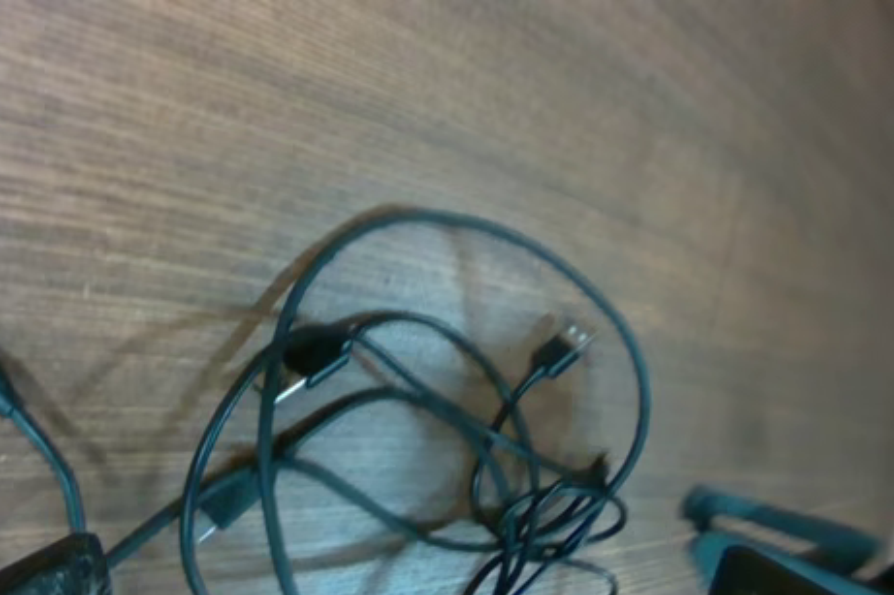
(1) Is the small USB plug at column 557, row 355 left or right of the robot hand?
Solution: Right
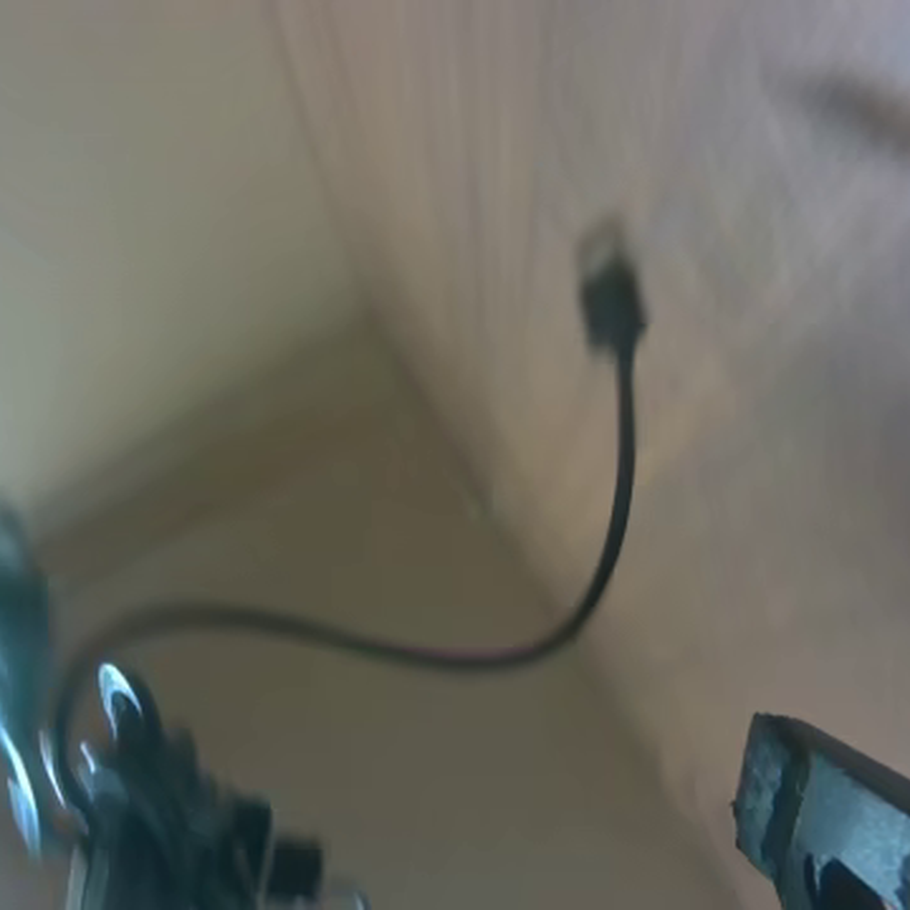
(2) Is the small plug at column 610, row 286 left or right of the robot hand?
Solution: Right
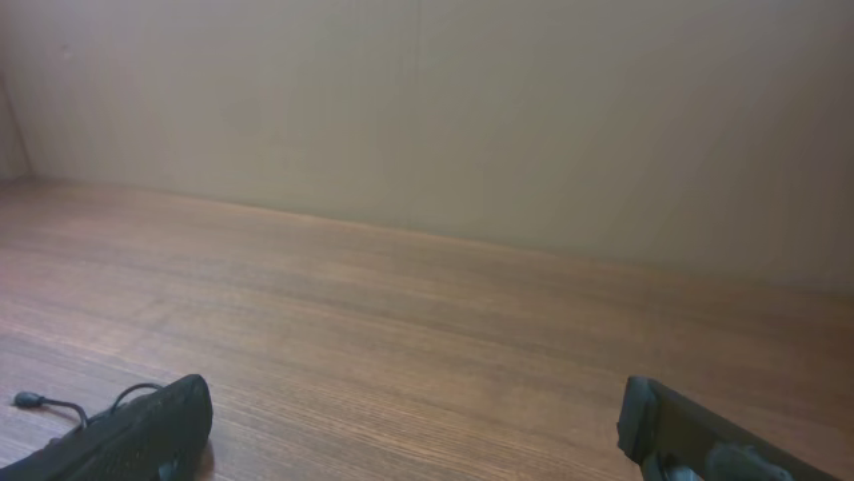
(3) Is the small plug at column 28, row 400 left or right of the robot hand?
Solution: Left
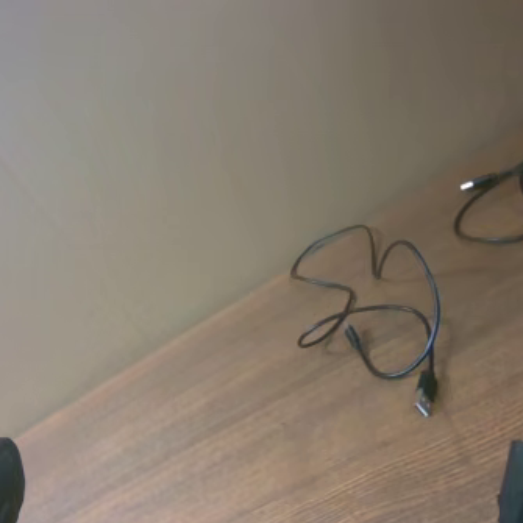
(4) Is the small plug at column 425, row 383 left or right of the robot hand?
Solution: Right
